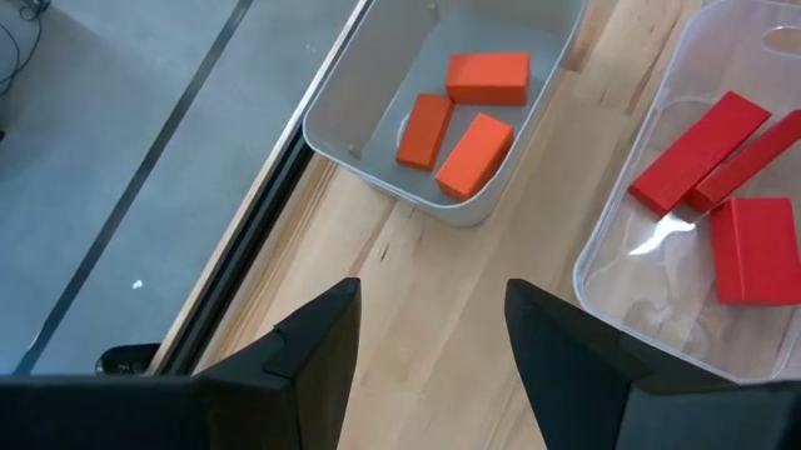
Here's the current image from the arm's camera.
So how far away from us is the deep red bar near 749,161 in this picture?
Roughly 0.251 m.
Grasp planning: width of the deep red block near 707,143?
Something like 0.028 m.
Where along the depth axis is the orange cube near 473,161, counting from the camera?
Approximately 0.293 m.
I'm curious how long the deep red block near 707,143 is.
Best guess, 0.092 m.
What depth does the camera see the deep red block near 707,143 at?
Close to 0.262 m.
